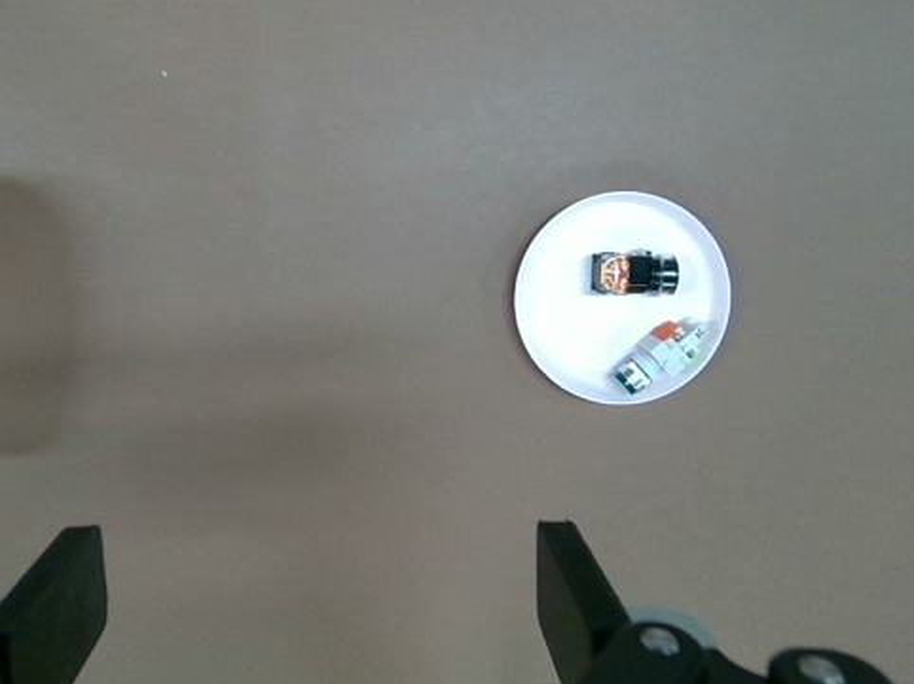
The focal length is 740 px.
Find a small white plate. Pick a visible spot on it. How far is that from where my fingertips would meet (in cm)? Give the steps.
Where the fingertips would meet: at (320, 537), depth ≈ 16.4 cm
Small white plate: at (577, 332), depth ≈ 64.7 cm
Forward = object depth − fingertip depth = 64.7 − 16.4 = 48.3 cm
Right of the fingertips ≈ 19.5 cm
Down from the fingertips ≈ -0.5 cm
Straight-line distance = √(forward² + right² + down²) = √(48.3² + 19.5² + (-0.5)²) = 52.1 cm
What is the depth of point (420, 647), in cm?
67.7
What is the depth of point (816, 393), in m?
0.649
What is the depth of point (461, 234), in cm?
64.9
